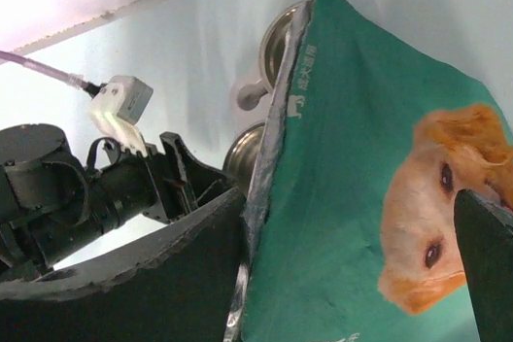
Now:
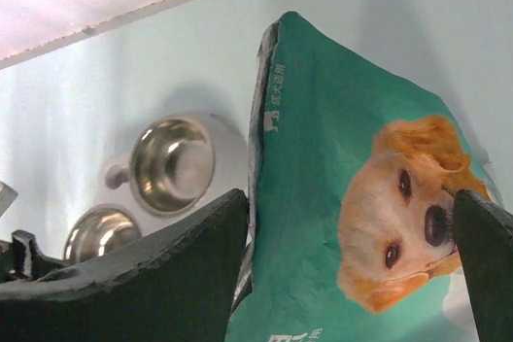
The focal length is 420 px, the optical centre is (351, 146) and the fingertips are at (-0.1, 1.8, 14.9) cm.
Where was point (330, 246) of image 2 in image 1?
[373, 249]
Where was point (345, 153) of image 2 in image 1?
[384, 146]
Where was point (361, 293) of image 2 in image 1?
[399, 294]
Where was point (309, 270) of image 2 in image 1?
[349, 276]
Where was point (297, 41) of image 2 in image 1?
[333, 20]
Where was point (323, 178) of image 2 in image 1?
[357, 172]
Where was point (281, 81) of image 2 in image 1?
[311, 63]
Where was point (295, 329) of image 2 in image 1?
[333, 336]
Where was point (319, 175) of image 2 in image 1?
[352, 169]
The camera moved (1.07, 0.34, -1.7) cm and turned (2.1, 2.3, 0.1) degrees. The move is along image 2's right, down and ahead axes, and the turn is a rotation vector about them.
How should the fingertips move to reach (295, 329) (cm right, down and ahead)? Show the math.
Same point in image 1: (333, 336)
Lens distortion: small
Corrected for the turn = (333, 336) rotated by (-2.1, -2.3, -0.1) degrees = (316, 355)
Parallax in y = 355 - 329 = 26 px
Pixels from centre = 355 - 146 = 209 px
Depth = (focal length * move down - pixels from centre * move ahead) / parallax = (420 * 0.34 - 209 * (-1.7)) / 26 = (142.8 - (-355.3)) / 26 = 498.1 / 26 = 19.2 cm
Right of the camera = (x - centre x) * depth / focal length = (295 - 351) * 19.2 / 420 = -2.6 cm
Down from the camera = (y - centre y) * depth / focal length = (329 - 146) * 19.2 / 420 = 8.4 cm
From the fingertips = (right, down, depth) - fingertips = (-2.6, 8.4, 19.2) - (-0.1, 1.8, 14.9) = (-2.5, 6.6, 4.3) cm
Between the fingers? no
